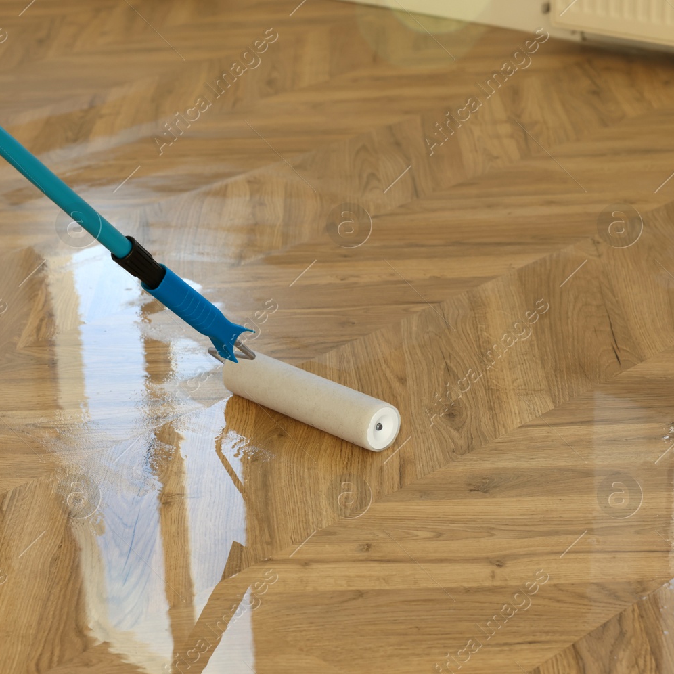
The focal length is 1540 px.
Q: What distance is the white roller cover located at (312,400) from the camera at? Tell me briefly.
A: The camera is separated from the white roller cover located at (312,400) by 1.802 m.
